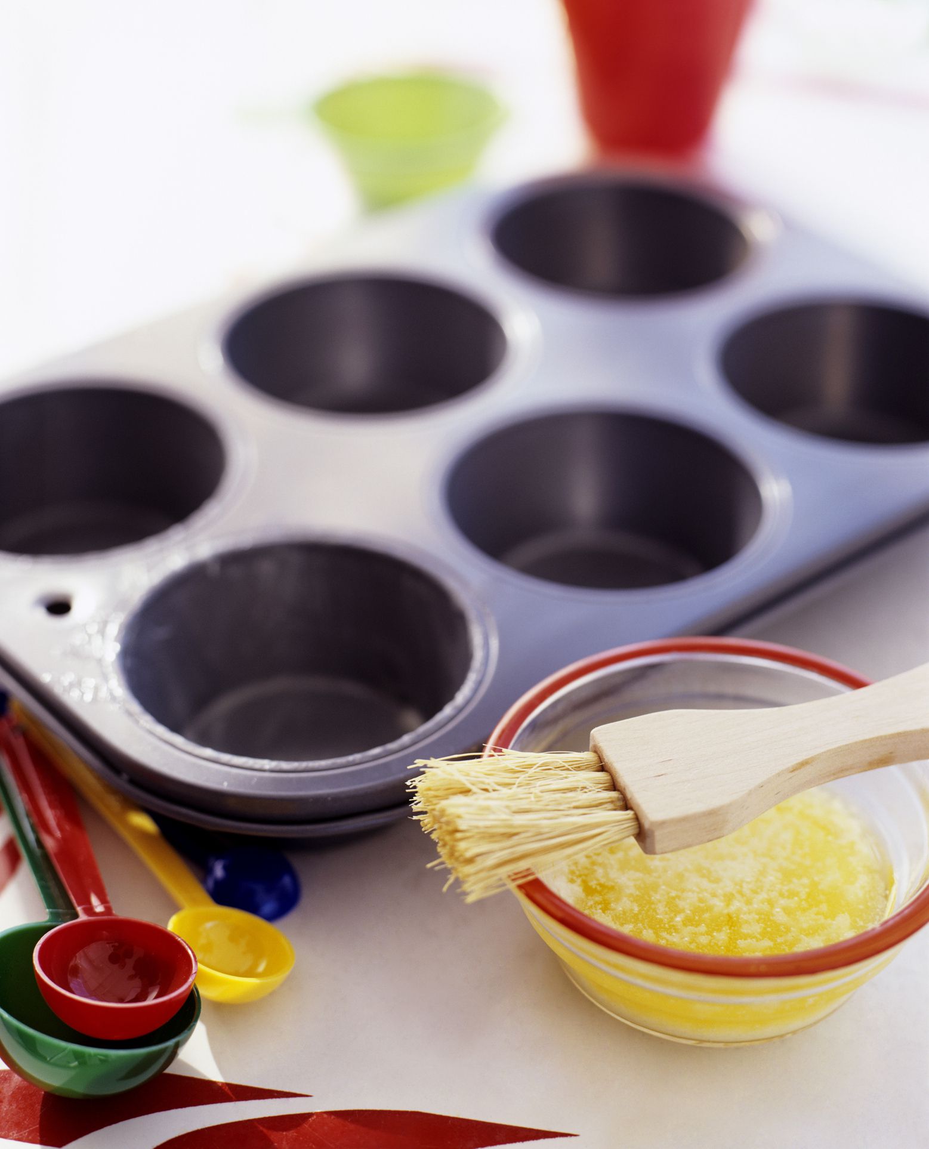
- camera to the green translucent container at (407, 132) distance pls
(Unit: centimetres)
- 74.6 cm
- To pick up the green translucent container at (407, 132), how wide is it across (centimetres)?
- 6.3 cm
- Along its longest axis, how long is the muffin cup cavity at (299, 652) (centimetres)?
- 9.2 cm
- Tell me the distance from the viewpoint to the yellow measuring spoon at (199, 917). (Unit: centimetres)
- 44.5 cm
